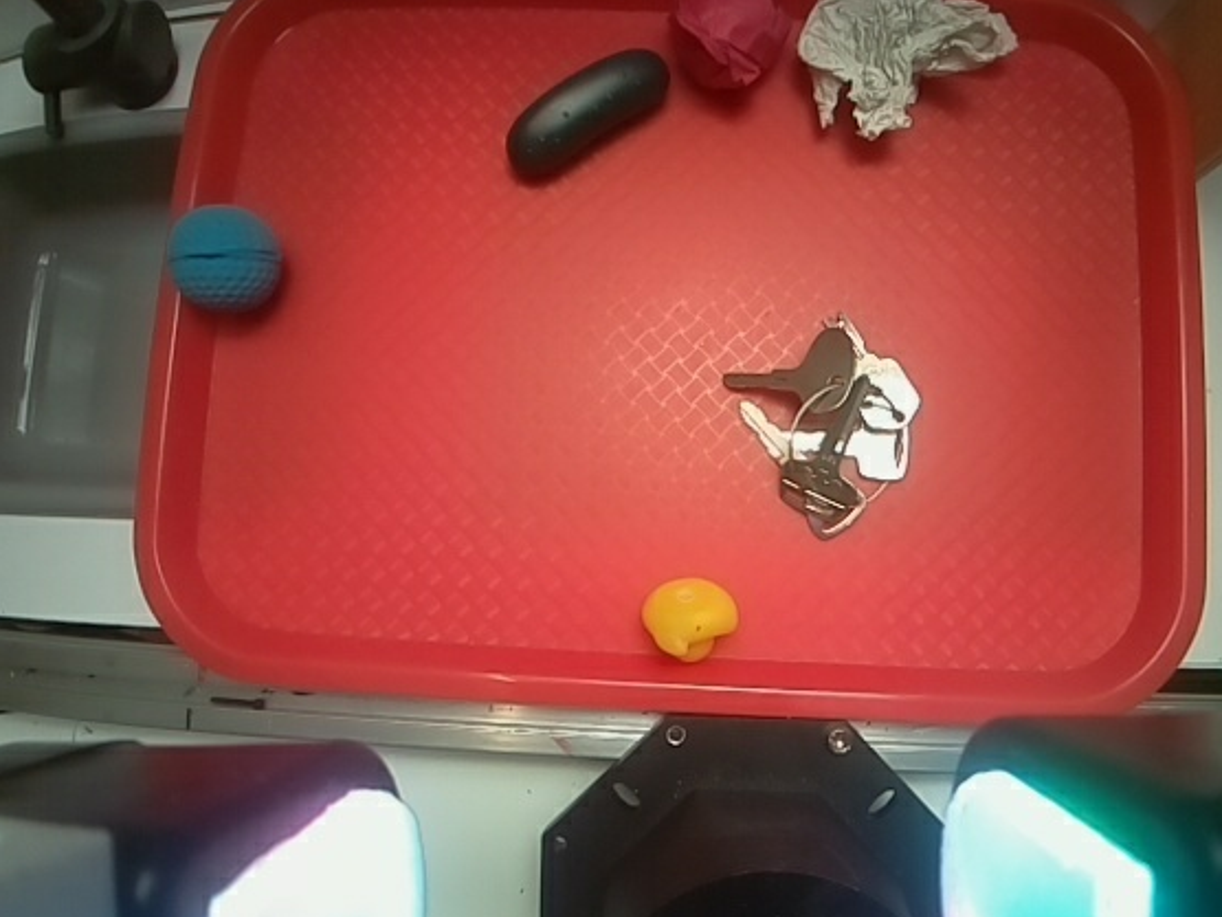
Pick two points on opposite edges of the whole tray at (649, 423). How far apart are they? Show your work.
Real size ≈ 41.5 cm
Edge pixels: (154, 352), (1201, 352)
Size in the image = 1201 − 154 = 1047 px
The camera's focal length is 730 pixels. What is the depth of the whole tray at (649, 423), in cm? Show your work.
Distance = focal length × real size / size in the image = 730 × 41.5 / 1047 = 28.9 cm
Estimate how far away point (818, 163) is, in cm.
29.1
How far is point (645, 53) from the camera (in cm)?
27.8
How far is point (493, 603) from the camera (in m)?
0.284
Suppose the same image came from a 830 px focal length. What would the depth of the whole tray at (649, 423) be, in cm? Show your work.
Distance = focal length × real size / size in the image = 830 × 41.5 / 1047 = 32.9 cm
